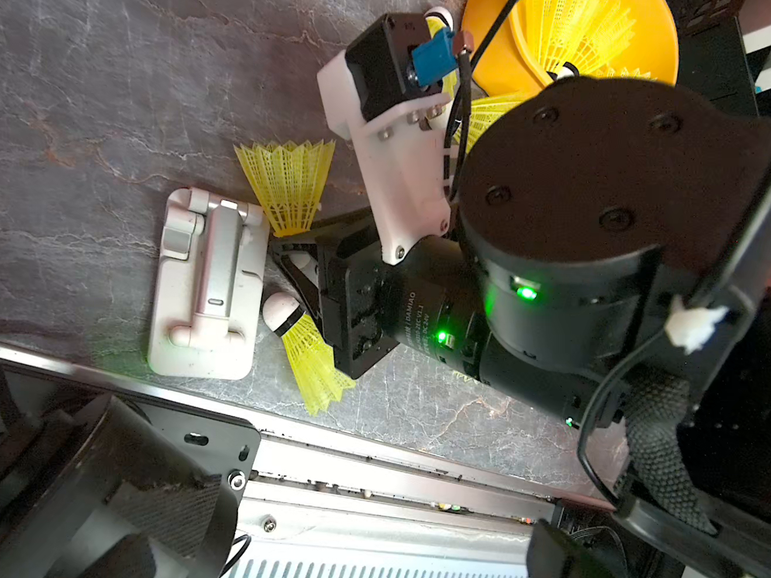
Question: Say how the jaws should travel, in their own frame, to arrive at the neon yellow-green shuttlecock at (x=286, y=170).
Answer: 3.5 centimetres to the left / 5.8 centimetres up / 20.3 centimetres forward.

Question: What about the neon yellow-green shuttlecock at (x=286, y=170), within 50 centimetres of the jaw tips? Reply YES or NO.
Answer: YES.

